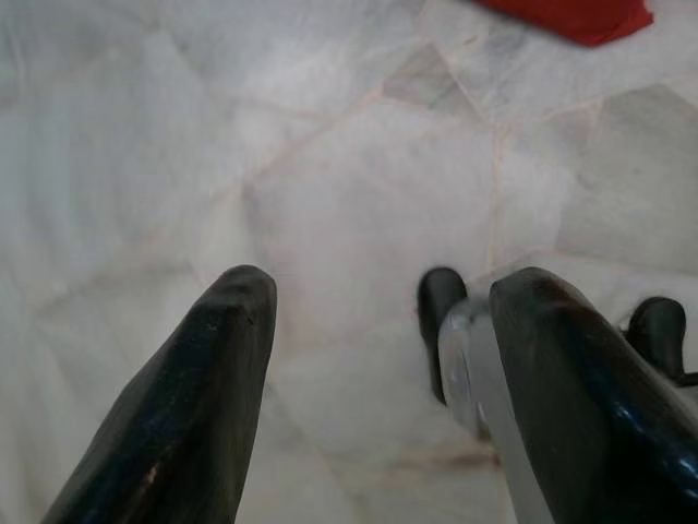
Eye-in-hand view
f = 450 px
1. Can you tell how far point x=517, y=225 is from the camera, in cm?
63.1 cm.
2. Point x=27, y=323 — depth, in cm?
64.9 cm.
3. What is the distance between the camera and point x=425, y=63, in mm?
624 mm.
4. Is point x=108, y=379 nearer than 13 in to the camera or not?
No.
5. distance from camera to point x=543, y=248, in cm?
63.2 cm.
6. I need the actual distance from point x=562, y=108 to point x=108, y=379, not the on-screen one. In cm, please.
76.5 cm.
